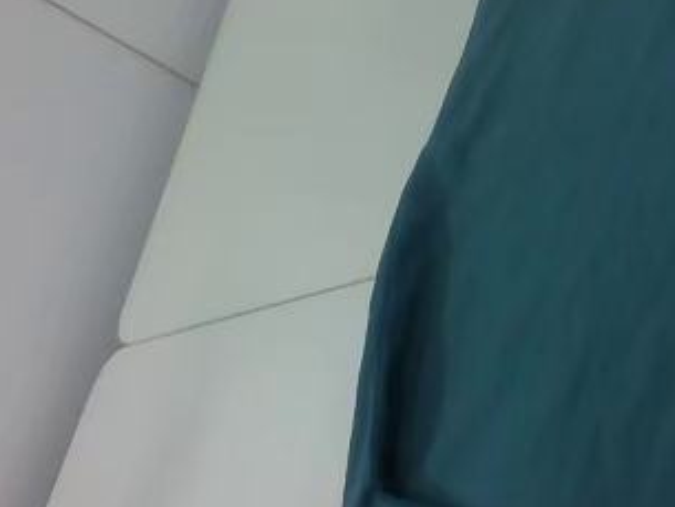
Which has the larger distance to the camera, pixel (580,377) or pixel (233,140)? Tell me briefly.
pixel (233,140)
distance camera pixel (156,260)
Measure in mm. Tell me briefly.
I'd say 884mm.
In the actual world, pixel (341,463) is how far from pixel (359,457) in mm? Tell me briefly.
I'd say 40mm.
